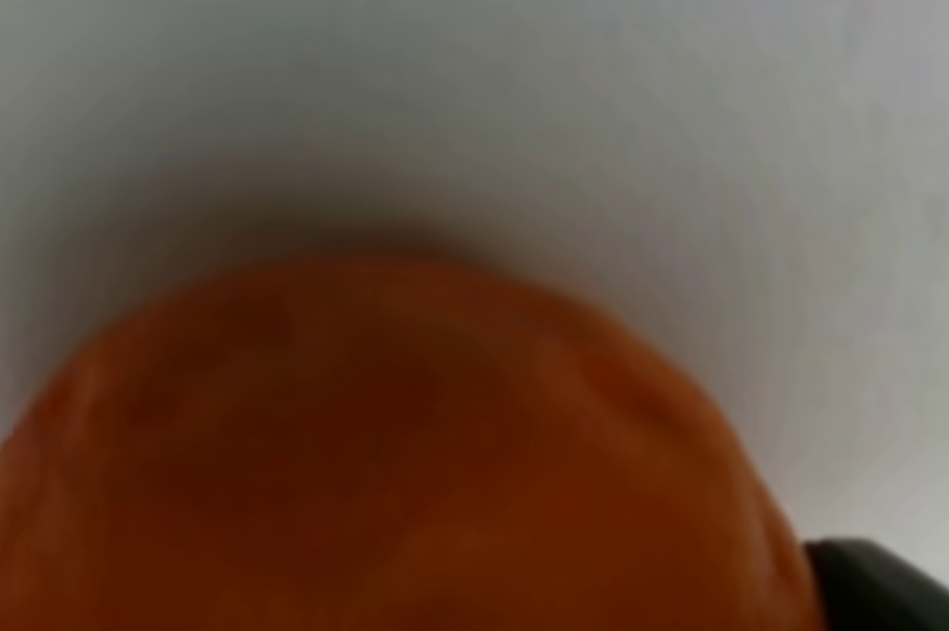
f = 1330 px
how much do i slide the jaws over and up or down so they're lined up on the fruit at (363, 548)
Slide 0.0cm right and 2.4cm up.
What's the camera depth reading for the fruit at (363, 548)?
Estimated at 9.0cm.
